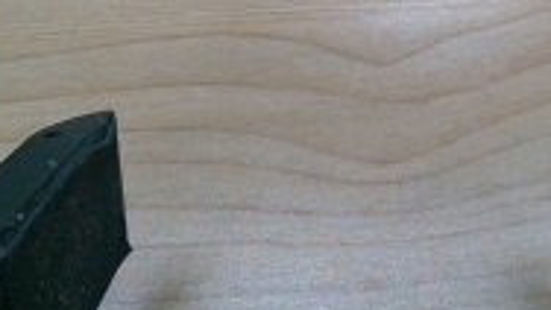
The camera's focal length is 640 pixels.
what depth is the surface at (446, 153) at 0.124 m
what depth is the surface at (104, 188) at 0.092 m
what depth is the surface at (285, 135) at 0.129 m
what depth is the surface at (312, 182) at 0.123 m
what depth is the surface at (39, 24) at 0.150 m
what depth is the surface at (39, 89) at 0.140 m
